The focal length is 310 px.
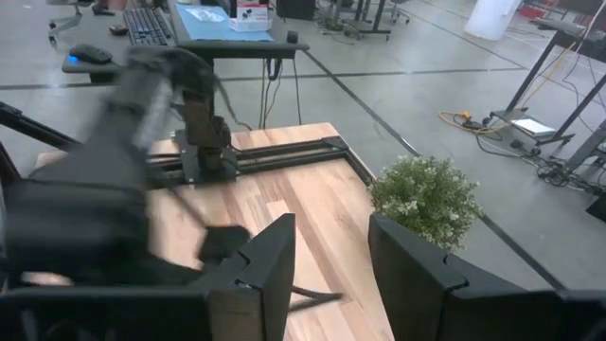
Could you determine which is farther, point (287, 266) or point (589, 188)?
point (589, 188)

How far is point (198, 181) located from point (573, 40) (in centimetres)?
290.3

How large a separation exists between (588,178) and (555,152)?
0.35 m

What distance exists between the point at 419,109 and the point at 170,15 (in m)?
2.55

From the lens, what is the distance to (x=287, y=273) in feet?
0.28

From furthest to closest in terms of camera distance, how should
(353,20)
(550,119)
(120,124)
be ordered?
1. (353,20)
2. (550,119)
3. (120,124)

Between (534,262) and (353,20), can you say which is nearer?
(534,262)

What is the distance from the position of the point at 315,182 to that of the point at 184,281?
527 mm

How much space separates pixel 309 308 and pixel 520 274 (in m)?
1.75

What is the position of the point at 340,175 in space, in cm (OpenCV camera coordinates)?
(9.7, 0.9, 81.3)

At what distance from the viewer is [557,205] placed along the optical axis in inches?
89.17

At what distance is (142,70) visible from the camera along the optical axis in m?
0.29

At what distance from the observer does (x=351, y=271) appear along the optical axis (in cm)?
59.5

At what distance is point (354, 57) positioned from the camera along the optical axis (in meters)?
4.00

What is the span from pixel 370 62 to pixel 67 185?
4.11 meters

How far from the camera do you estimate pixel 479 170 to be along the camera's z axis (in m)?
2.47

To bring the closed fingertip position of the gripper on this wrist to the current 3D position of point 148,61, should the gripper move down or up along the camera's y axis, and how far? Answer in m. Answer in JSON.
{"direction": "up", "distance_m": 0.125}

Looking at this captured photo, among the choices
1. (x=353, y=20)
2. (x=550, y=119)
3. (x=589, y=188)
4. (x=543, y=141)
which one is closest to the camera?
(x=589, y=188)

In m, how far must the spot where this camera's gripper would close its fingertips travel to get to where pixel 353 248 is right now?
0.55

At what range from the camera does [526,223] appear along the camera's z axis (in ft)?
6.77

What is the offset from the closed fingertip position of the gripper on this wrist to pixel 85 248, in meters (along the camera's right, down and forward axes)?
(-0.134, 0.025, 0.062)

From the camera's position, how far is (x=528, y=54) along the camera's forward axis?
16.007 feet

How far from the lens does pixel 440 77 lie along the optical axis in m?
3.86

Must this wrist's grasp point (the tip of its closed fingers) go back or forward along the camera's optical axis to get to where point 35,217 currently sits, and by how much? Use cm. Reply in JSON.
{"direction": "forward", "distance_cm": 6.4}

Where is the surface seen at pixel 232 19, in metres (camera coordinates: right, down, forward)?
(-0.261, -0.558, 1.112)

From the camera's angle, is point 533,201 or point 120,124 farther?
point 533,201

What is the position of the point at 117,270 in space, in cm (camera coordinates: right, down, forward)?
(-11.4, 6.0, 18.6)
